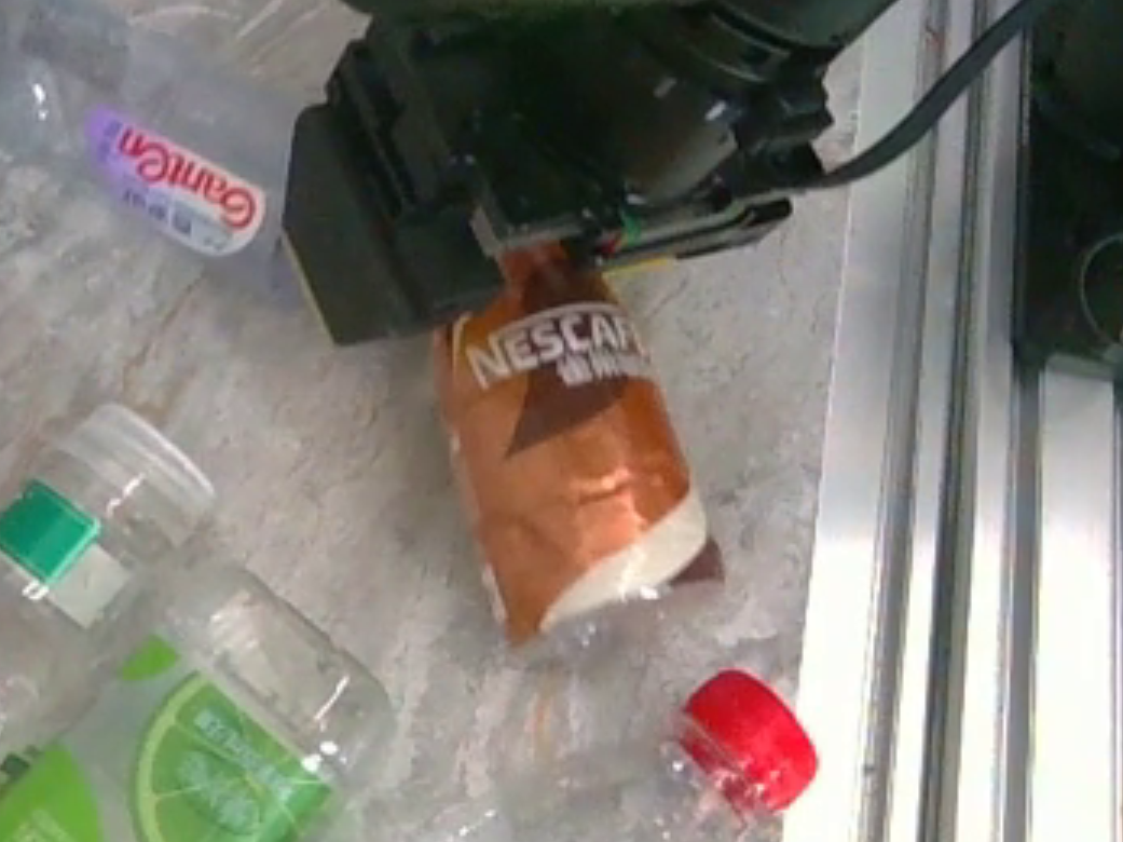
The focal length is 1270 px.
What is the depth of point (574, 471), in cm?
30.4
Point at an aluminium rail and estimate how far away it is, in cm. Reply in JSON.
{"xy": [978, 649], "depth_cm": 34.1}
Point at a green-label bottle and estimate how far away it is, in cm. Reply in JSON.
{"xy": [72, 778], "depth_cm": 27.3}
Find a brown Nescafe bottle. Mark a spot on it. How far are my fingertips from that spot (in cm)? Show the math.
Where the fingertips would meet: pixel (493, 771), depth ≈ 9.3 cm
Brown Nescafe bottle: pixel (564, 455), depth ≈ 30.5 cm
Forward = object depth − fingertip depth = 30.5 − 9.3 = 21.2 cm
Right of the fingertips ≈ 2.0 cm
Down from the fingertips ≈ 0.4 cm
Distance = √(forward² + right² + down²) = √(21.2² + 2.0² + 0.4²) = 21.3 cm
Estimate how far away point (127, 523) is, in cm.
31.4
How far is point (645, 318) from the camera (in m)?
0.386
